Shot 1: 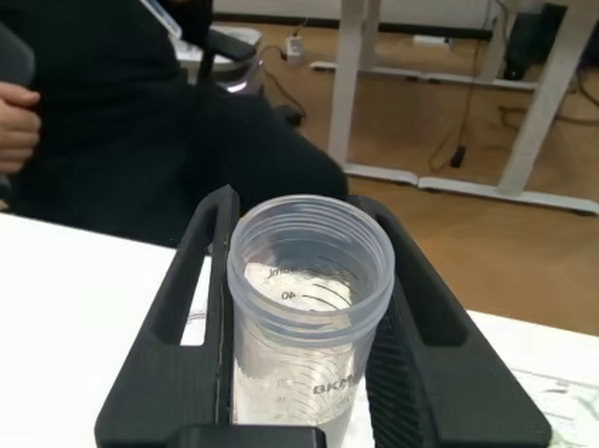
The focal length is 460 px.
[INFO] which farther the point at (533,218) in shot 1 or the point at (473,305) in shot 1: the point at (533,218) in shot 1
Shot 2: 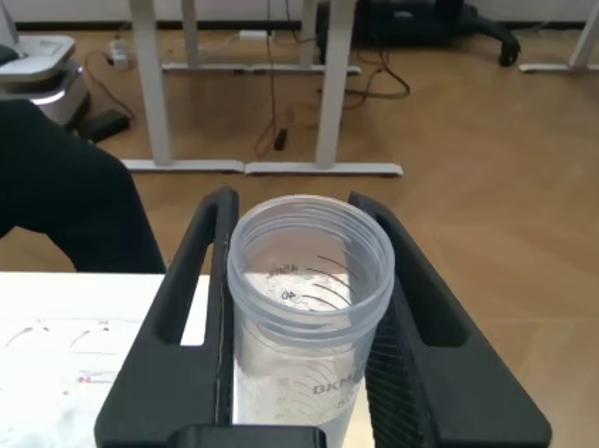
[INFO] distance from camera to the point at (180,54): 2.6 m
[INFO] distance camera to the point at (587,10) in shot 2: 3.0 m
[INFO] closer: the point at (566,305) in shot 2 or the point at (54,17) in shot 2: the point at (566,305) in shot 2
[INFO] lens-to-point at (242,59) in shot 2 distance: 2.5 m
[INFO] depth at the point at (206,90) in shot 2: 2.2 m
